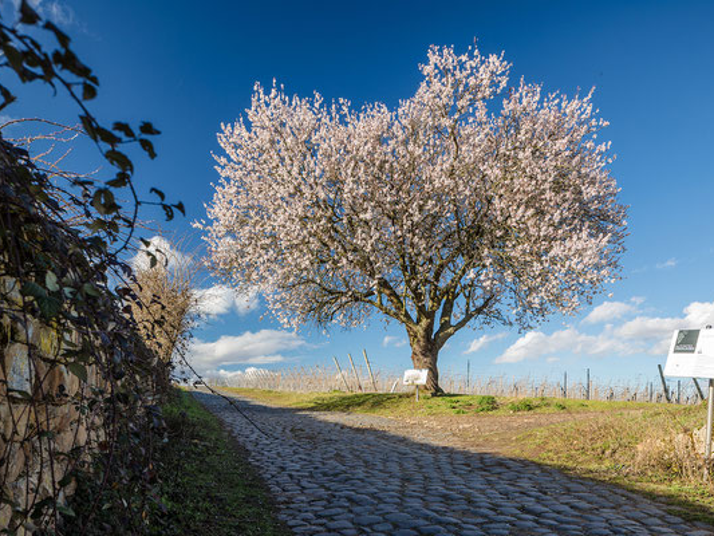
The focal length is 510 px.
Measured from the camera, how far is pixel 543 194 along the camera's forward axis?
16.7 meters

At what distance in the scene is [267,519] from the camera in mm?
5211

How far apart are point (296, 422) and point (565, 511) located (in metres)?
8.85

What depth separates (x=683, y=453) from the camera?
769 cm

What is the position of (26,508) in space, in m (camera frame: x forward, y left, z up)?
(2.52, 1.68, -1.22)

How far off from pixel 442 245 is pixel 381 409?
19.5 feet

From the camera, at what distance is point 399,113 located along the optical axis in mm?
18592

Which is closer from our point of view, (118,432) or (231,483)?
(118,432)

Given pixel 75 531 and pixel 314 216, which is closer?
pixel 75 531

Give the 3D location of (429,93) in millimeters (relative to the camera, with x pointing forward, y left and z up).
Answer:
(18125, -2561, 6209)

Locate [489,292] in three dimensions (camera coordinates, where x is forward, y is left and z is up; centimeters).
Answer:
(1678, -433, -81)

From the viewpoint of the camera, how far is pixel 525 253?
52.8 ft

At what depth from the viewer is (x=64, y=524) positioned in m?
3.23

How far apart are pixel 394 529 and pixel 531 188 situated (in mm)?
13422

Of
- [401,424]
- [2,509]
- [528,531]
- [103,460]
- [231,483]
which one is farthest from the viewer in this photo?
[401,424]

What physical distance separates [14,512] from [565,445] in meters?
8.98

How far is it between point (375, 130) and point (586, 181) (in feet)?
24.3

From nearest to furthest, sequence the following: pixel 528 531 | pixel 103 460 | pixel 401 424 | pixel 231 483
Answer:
pixel 103 460 → pixel 528 531 → pixel 231 483 → pixel 401 424

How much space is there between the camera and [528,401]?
15.6m

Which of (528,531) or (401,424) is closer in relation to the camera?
(528,531)

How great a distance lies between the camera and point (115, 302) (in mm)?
3299

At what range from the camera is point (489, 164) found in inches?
657

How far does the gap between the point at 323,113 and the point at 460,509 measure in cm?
1615
